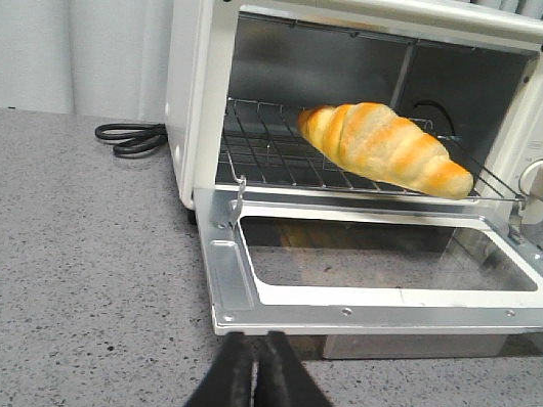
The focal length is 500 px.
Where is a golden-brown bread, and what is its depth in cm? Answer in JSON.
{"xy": [372, 142], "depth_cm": 38.6}
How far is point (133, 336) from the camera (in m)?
0.31
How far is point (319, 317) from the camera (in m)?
0.30
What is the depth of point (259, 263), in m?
0.40
